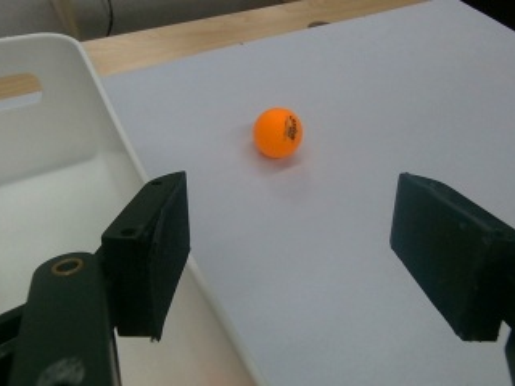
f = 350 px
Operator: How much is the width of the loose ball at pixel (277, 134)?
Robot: about 3.8 cm
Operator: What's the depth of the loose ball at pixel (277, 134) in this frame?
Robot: about 26.9 cm
